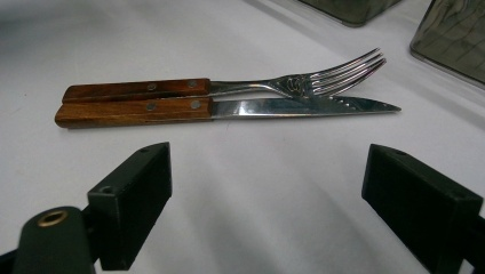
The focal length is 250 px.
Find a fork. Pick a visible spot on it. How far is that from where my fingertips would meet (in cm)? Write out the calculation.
Where the fingertips would meet: at (261, 156), depth ~ 11.2 cm
Fork: at (325, 82), depth ~ 15.2 cm
Ahead = object depth - fingertip depth = 15.2 - 11.2 = 4.0 cm
Right of the fingertips ~ 4.2 cm
Down from the fingertips ~ -4.2 cm
Distance = sqrt(ahead**2 + right**2 + down**2) = sqrt(4.0**2 + 4.2**2 + (-4.2)**2) = 7.2 cm
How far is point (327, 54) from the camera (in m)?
0.173
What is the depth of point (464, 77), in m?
0.150
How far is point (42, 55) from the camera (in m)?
0.211
